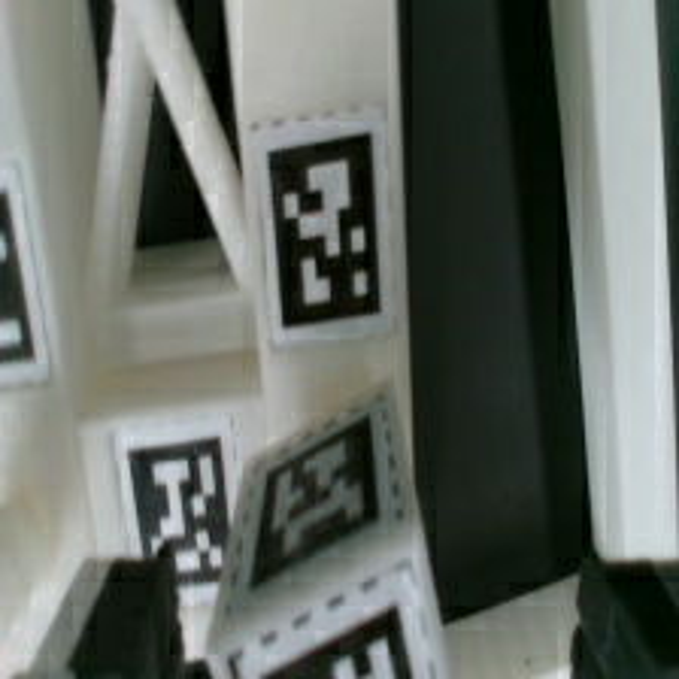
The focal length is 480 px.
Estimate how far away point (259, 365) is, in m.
0.105
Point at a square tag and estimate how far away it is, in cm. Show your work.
Location: (322, 201)
Edges: (264, 233), (385, 223)
Span in the image = sqrt((385 - 264)^2 + (233 - 223)^2) = 121 px
Real span ≈ 2.4 cm
Depth = focal length * real span / span in the image = 480 * 2.4 / 121 = 9.5 cm
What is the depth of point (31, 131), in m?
0.098
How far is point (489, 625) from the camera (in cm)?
21.5
